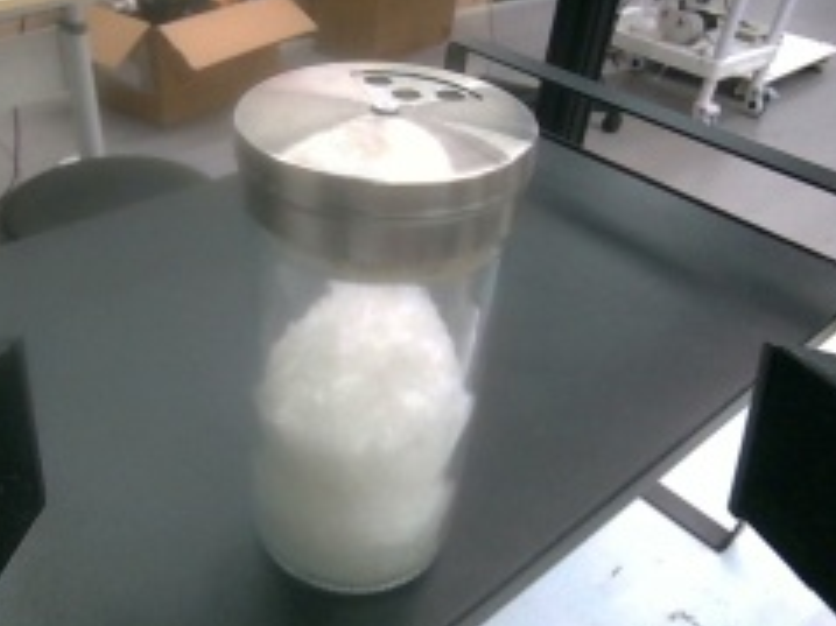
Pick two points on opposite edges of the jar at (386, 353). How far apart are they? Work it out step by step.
Real span ≈ 10.7 cm
Endpoints: (386, 64), (386, 589)
Apparent span = 589 - 64 = 525 px
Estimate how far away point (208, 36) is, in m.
2.142
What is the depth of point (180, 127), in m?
2.300
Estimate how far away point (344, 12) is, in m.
2.652
